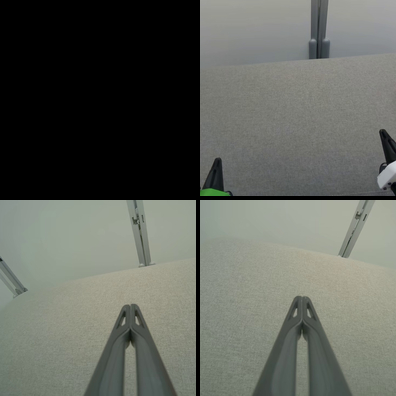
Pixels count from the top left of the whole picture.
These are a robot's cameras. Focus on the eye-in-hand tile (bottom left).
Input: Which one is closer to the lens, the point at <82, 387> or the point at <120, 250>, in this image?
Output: The point at <82, 387>
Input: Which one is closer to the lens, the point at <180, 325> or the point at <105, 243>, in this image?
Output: The point at <180, 325>
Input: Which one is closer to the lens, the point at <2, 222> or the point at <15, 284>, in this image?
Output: The point at <2, 222>
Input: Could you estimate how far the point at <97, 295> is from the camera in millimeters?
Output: About 410 millimetres
